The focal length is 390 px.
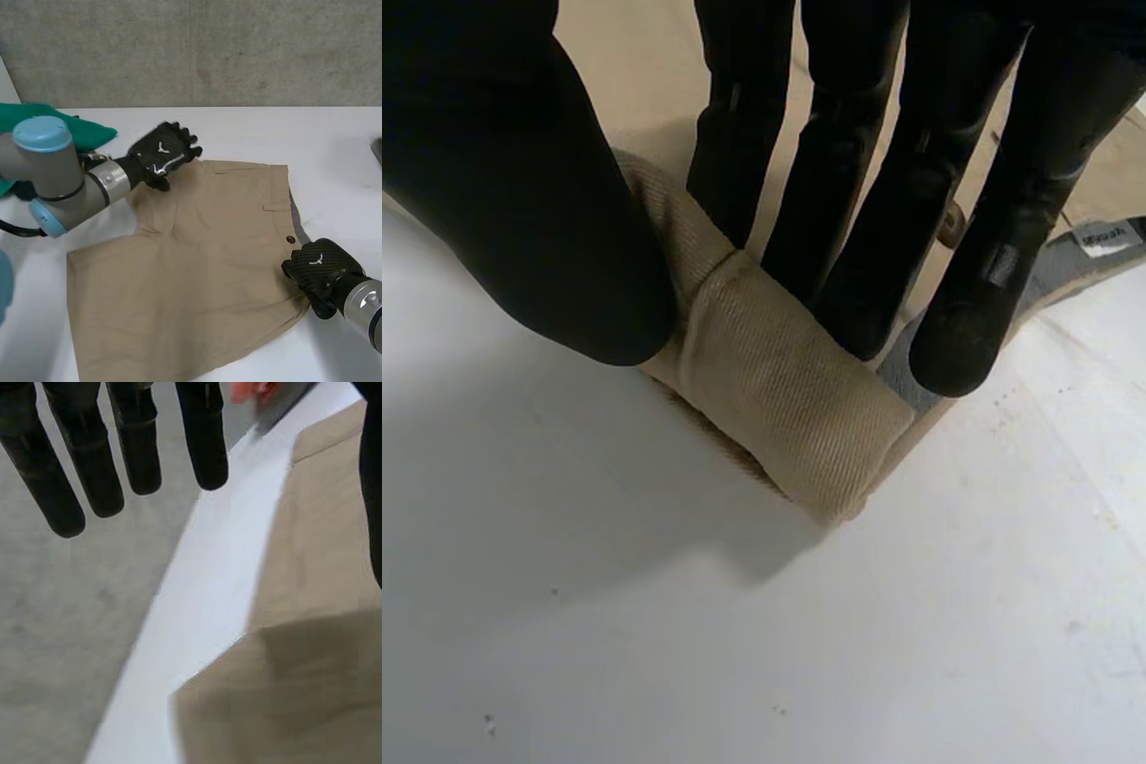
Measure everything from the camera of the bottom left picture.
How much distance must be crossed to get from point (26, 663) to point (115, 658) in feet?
0.395

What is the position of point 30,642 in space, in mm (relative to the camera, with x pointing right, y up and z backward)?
(-206, -90, -502)

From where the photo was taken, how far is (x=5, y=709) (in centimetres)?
45.1

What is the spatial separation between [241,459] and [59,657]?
0.439 meters

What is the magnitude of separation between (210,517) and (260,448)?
0.431ft

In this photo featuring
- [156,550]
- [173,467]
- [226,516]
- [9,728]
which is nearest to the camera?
[9,728]

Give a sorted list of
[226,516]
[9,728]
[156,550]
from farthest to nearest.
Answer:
[156,550] → [226,516] → [9,728]

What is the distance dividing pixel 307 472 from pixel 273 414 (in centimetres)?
33.4

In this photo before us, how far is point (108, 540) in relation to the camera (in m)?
0.650

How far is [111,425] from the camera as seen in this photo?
31.12 inches

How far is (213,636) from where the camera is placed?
356 mm

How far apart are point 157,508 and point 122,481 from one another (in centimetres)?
8.3

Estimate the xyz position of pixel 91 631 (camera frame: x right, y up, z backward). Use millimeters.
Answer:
(-142, -84, -558)

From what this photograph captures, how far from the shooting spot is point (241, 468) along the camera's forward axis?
0.645 m

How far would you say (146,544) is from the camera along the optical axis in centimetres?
69.4

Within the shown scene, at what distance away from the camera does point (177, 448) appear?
2.898 feet

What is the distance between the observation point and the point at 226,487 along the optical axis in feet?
2.176

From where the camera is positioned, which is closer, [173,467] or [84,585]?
[84,585]

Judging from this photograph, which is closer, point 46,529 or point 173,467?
point 46,529

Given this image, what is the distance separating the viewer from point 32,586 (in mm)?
539

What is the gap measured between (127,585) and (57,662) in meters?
0.170

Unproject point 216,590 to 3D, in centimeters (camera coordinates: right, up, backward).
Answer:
(2.8, -1.8, -41.6)

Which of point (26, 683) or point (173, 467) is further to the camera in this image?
point (173, 467)
